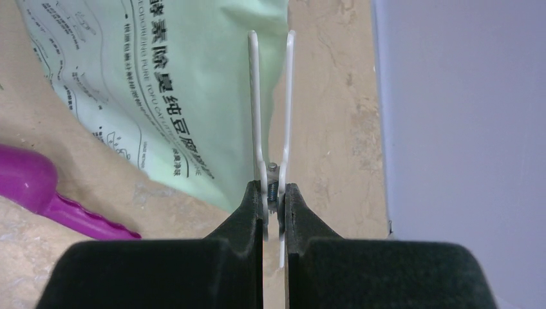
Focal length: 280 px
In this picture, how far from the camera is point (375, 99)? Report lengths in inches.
I'd say 21.6 inches.
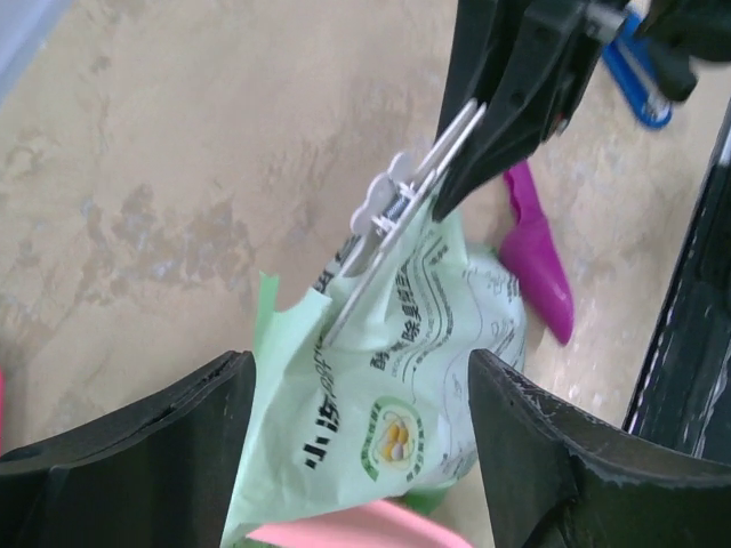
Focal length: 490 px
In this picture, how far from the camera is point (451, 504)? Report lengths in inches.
I'd say 17.0 inches.
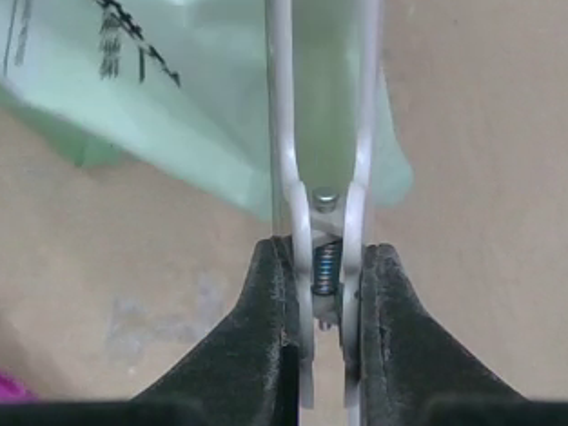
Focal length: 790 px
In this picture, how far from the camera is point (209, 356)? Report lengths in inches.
I'd say 3.7 inches.
